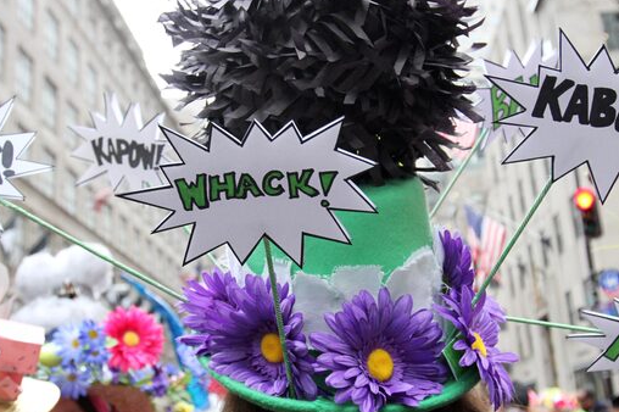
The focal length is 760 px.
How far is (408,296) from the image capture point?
1.28m

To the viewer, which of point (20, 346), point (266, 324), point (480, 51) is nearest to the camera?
point (266, 324)

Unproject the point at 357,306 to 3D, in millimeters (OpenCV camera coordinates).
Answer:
(80, 166, 1251)

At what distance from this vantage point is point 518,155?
4.21 feet

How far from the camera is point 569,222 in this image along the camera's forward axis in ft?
71.8

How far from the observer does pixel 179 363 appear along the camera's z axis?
3.78 meters

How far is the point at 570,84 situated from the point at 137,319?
2470 mm

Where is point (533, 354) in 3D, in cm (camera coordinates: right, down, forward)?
(850, 562, 2851)

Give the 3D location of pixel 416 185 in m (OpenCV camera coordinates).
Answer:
(0.20, -0.04, 1.45)

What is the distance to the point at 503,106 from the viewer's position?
1.66m

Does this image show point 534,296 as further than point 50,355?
Yes

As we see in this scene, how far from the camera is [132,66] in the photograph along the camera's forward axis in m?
38.6

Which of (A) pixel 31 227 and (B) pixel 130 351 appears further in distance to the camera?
(A) pixel 31 227

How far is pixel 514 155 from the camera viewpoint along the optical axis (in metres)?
1.29

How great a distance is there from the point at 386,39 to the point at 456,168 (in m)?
0.43

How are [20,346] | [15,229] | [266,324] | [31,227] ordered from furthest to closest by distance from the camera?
[31,227], [15,229], [20,346], [266,324]

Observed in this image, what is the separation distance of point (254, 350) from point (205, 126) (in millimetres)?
500

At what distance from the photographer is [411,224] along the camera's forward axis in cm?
141

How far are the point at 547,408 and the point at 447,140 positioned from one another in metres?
7.31

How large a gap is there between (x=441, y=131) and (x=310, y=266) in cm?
39

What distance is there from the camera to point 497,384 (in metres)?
1.26

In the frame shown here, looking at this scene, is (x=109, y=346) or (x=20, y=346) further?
(x=109, y=346)

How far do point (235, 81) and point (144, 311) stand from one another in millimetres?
2325
